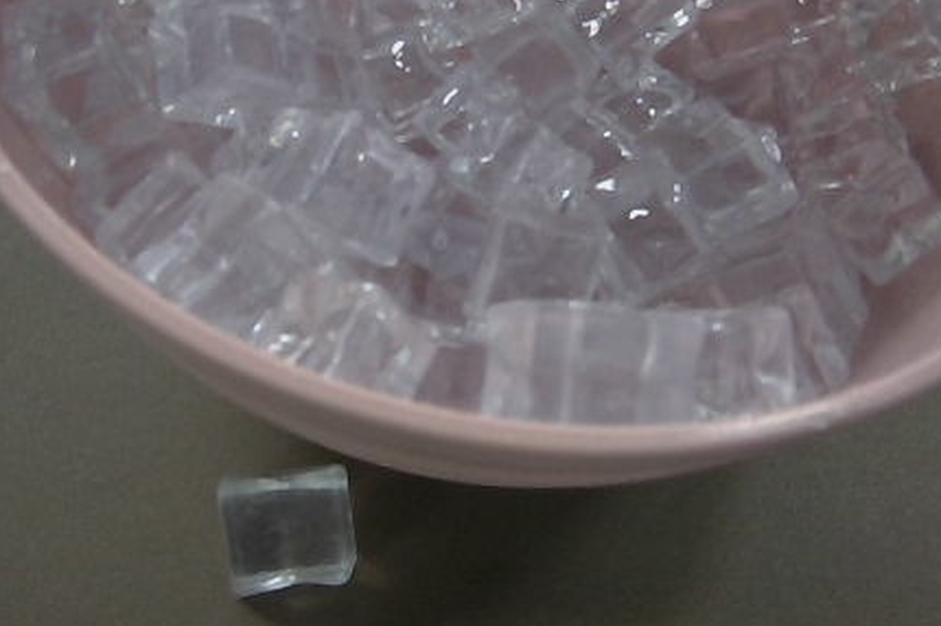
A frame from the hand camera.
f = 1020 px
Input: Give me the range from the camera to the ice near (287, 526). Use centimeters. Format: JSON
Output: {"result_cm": 21}
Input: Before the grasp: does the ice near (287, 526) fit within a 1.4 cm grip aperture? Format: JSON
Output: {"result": false}
